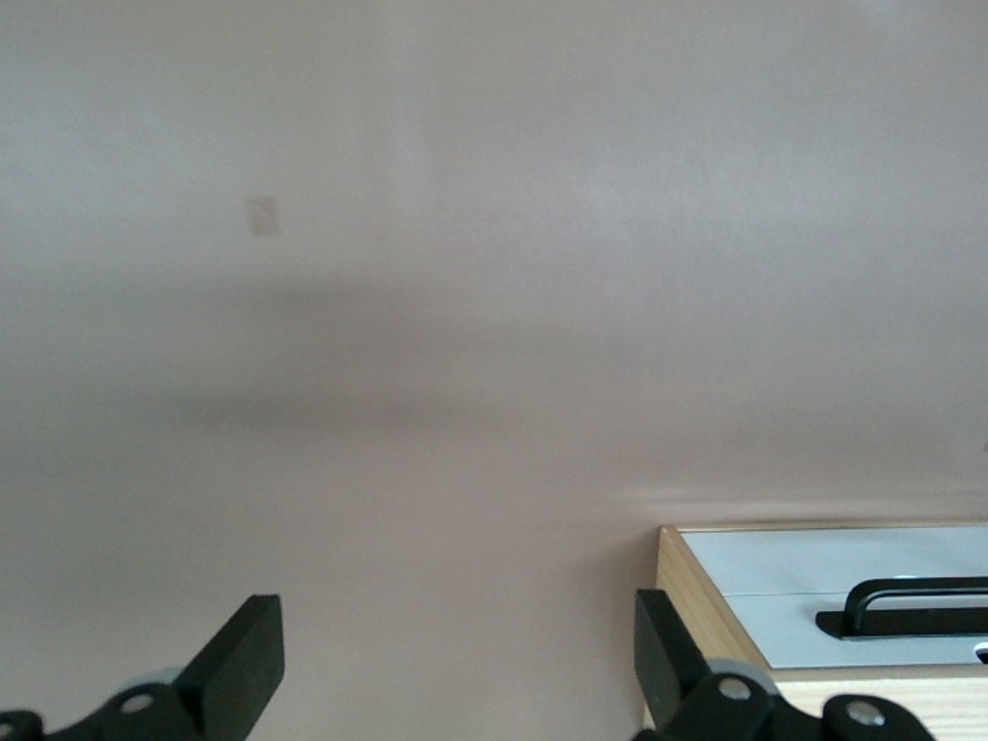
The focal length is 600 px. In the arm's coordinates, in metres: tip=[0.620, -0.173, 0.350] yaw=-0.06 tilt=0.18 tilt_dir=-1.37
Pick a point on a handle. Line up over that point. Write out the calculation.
Handle: pixel (927, 587)
Where the gripper would land: (466, 342)
Gap right in the picture ≈ 0.310 m
Gap up in the picture ≈ -0.149 m
Picture right, in the arm's axes = (cos(yaw), sin(yaw)) = (cos(-0.06), sin(-0.06)) = (0.998, -0.060)
Picture up, in the arm's axes = (-sin(yaw), cos(yaw)) = (0.060, 0.998)
Move = gap right × picture right + gap up × picture up = 0.310 × (0.998, -0.060) + (-0.149) × (0.060, 0.998) = (0.300, -0.167) m
Target = tip + move = (0.620, -0.173) + (0.300, -0.167) = (0.920, -0.340) m
Distance to move = √(0.300² + (-0.167)²) = 0.343 m
Lined up before moving (within 0.02 m)? 0.343 ≥ 0.02, so no
